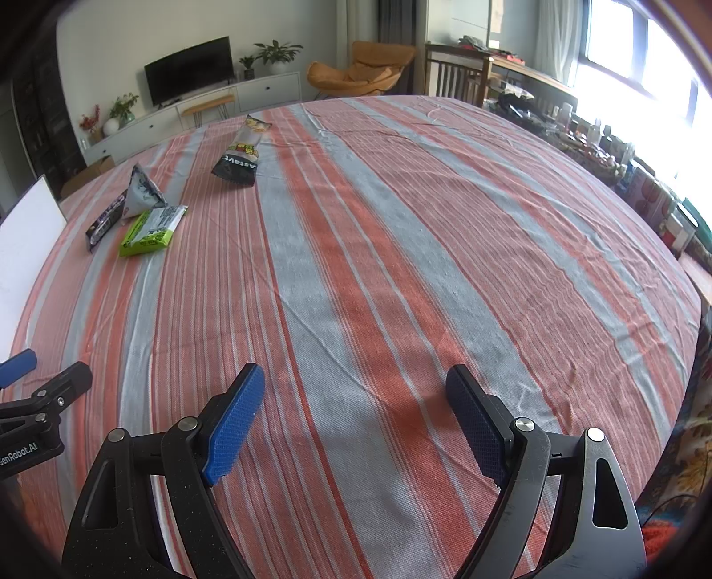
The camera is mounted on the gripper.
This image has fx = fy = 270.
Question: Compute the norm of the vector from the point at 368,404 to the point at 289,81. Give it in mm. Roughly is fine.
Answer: Around 2882 mm

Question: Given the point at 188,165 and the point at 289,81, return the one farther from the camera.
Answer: The point at 289,81

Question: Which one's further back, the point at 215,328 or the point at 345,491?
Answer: The point at 215,328

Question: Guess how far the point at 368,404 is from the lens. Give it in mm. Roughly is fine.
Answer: Around 114 mm

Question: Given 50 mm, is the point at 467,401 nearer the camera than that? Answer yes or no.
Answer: No

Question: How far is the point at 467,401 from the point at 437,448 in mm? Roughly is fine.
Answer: Around 28 mm

